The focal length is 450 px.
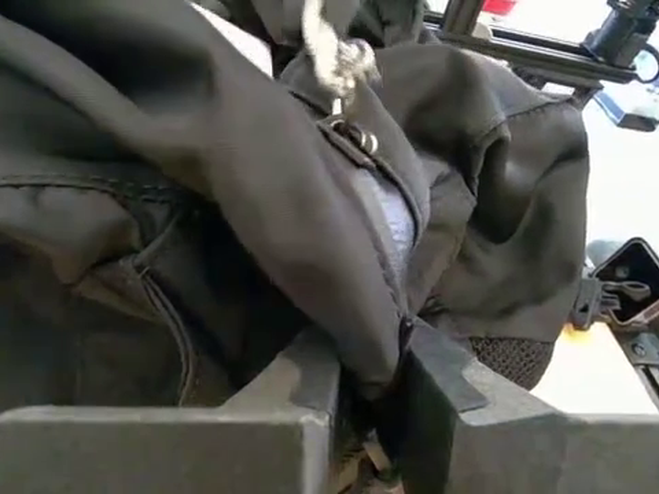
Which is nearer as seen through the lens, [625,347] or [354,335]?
[354,335]

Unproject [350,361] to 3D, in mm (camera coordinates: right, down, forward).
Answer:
(4, 20, 79)

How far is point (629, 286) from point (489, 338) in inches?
6.97

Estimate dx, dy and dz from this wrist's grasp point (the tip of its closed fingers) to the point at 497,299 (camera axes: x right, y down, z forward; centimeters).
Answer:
(5.4, -0.1, 5.6)

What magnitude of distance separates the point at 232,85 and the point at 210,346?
0.052 metres

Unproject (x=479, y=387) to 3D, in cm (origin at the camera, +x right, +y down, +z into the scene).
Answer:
(2.2, 2.1, 6.6)

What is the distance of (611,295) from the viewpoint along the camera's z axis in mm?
293

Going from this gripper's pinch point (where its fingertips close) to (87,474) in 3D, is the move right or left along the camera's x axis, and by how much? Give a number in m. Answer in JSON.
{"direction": "left", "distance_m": 0.027}

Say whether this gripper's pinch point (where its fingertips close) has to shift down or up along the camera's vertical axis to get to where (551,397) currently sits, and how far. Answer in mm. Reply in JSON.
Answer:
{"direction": "down", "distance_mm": 62}

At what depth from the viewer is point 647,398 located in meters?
0.260

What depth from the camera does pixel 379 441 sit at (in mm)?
89

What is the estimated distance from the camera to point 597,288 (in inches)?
11.44

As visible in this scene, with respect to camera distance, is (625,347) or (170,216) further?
(625,347)

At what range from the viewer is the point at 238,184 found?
0.074 meters

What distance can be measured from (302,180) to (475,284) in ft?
0.350

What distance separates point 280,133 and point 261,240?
0.019 m

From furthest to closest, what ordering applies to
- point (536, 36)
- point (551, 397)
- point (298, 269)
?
point (536, 36) > point (551, 397) > point (298, 269)

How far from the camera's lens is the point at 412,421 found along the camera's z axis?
3.06 inches

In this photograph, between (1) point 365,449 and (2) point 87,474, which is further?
(1) point 365,449

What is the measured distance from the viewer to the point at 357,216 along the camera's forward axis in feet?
0.265

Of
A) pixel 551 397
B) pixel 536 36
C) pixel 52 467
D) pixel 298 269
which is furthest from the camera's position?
pixel 536 36

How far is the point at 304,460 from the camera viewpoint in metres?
0.036

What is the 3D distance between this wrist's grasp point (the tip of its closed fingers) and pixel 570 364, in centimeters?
21.2

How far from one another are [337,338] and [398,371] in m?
0.014

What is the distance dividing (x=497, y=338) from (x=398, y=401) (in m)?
0.096

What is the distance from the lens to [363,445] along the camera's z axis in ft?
0.284

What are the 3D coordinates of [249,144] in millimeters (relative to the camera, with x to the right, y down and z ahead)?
(-14, -17, 76)
